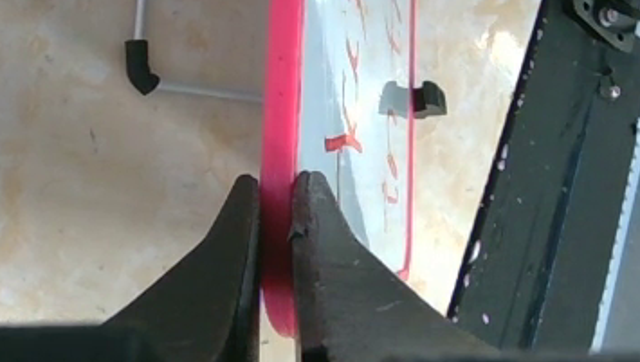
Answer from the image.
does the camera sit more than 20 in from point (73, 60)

No.

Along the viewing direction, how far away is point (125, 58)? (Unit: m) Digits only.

0.352

